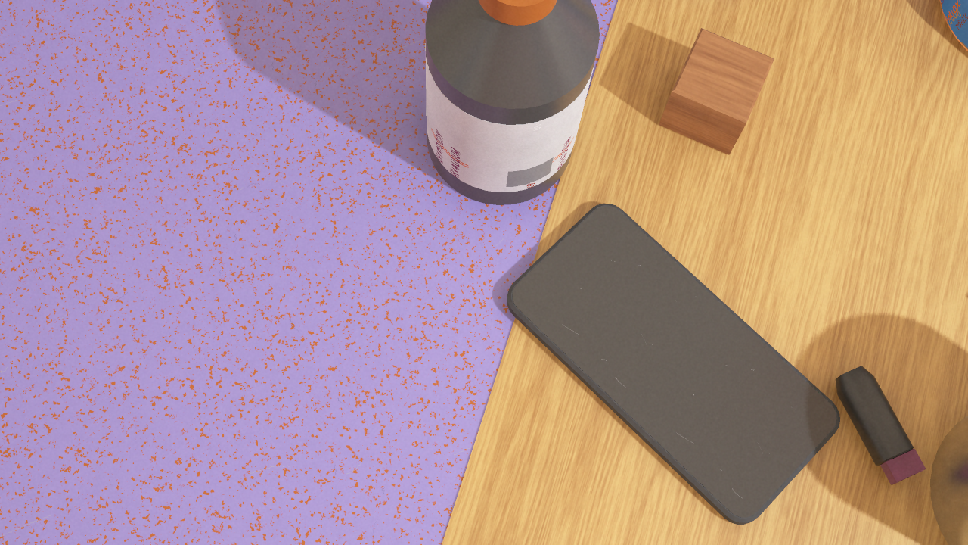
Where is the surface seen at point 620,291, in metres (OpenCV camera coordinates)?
(0.059, 0.008, 0.537)

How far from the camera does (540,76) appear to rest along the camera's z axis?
46.1cm

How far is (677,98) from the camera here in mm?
544

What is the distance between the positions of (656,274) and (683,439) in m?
0.07

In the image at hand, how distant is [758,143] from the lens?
1.877ft

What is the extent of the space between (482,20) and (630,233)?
0.14 metres

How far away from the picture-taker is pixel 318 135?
1.857ft

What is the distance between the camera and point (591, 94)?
577 millimetres

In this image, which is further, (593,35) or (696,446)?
(696,446)

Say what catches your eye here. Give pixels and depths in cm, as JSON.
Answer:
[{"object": "plug", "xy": [878, 425], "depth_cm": 51.5}, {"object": "block", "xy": [715, 91], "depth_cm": 54.1}]

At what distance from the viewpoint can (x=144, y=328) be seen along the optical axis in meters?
0.53

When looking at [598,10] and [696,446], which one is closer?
[696,446]

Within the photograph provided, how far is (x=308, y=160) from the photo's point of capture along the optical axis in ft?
1.84

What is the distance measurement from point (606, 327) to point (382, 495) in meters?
0.12

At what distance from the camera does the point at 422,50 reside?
582 millimetres

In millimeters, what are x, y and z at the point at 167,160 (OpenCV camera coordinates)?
(-143, -51, 559)

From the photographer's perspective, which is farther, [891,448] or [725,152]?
[725,152]

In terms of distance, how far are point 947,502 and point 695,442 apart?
104mm
